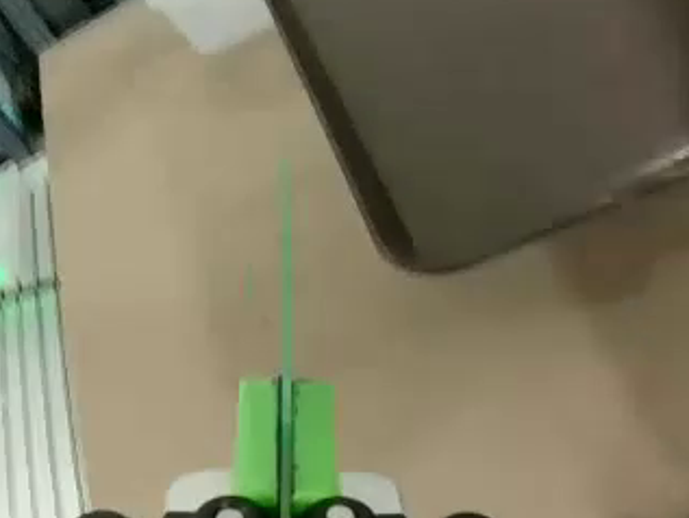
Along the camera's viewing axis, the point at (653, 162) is 38.6 centimeters out.
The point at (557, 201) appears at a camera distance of 38.8 centimeters.
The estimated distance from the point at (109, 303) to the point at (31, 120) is 174.5 centimeters.
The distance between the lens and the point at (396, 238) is 39.7 centimeters.
